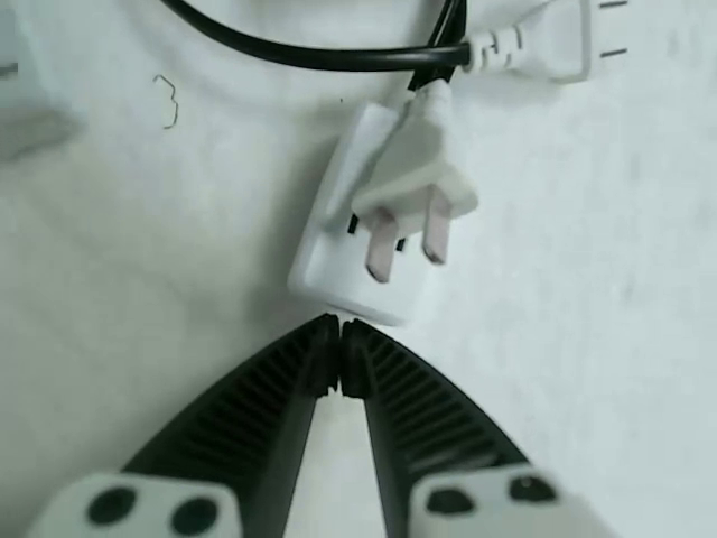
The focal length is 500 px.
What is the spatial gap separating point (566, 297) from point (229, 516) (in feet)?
0.370

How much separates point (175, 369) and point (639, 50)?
0.165 metres

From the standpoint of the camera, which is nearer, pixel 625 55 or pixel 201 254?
pixel 201 254

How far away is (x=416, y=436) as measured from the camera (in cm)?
9.1

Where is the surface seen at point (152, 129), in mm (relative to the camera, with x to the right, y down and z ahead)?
(-58, -37, 134)

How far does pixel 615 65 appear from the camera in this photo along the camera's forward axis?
0.155 m

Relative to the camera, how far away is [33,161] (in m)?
0.129

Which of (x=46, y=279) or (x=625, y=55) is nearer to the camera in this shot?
(x=46, y=279)

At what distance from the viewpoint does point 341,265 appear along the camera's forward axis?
0.121m

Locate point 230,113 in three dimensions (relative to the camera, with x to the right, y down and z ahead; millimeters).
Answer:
(-38, -42, 137)

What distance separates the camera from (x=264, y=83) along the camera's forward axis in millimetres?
139

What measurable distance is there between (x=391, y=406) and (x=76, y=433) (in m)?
0.085

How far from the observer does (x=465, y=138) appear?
146mm

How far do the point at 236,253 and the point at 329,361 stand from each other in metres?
0.039

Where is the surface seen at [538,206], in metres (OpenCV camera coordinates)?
(0.049, -0.018, 0.149)

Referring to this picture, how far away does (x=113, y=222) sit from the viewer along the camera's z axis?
0.132m

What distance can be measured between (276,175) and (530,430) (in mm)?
102

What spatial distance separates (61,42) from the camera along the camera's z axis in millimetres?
131

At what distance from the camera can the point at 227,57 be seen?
0.138 m

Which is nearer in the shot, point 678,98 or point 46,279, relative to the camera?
point 46,279

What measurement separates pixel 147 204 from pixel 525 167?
10.6 cm
